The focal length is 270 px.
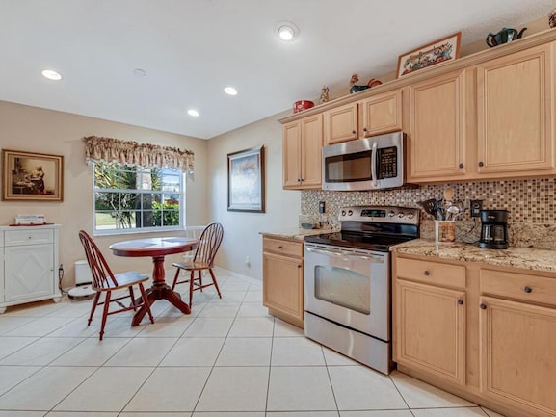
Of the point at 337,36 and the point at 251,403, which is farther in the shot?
the point at 337,36

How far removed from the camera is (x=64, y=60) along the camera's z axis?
2.57m

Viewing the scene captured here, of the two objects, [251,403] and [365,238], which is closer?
[251,403]

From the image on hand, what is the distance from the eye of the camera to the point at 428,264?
66.0 inches

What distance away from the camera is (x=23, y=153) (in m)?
3.36

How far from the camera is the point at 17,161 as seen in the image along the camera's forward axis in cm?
335

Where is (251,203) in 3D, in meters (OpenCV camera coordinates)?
(-0.39, -0.07, 4.07)

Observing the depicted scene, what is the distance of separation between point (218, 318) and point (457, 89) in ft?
9.60

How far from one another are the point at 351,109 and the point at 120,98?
273 cm

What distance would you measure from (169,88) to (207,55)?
86 cm

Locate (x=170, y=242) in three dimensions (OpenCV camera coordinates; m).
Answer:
(-1.25, 0.39, 3.18)

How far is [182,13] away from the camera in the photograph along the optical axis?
76.9 inches

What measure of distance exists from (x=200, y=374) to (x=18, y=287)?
8.76ft

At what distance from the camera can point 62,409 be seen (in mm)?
1617

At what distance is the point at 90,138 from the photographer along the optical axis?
378 cm

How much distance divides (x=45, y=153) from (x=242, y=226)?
269 cm

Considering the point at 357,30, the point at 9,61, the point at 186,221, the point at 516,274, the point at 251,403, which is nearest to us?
the point at 516,274

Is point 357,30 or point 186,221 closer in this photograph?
point 357,30

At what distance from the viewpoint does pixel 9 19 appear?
2.08m

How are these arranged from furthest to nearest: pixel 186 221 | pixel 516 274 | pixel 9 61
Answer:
pixel 186 221, pixel 9 61, pixel 516 274

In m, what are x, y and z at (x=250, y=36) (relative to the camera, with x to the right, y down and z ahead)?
(-0.22, -1.38, 2.15)

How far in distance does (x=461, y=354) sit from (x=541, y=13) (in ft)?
7.43

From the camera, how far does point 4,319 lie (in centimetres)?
292
